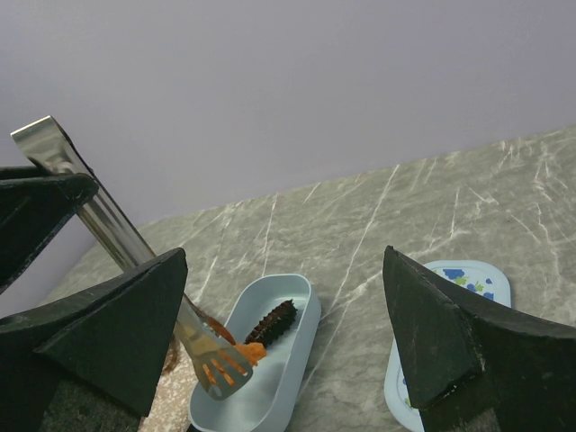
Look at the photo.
**Question:** Could you check if the orange chunk at (247, 351) is closer to the camera than 15 cm?
A: Yes B: No
**Answer:** B: No

**Question:** Could you check if pixel (281, 202) is closer to the camera than 200 cm?
A: Yes B: No
**Answer:** A: Yes

**Question:** Could you check if the blue tub at (261, 391) is closer to the camera than 60 cm?
A: Yes B: No
**Answer:** A: Yes

**Question:** Could you check if pixel (543, 184) is closer to the camera than 20 cm?
A: Yes B: No
**Answer:** B: No

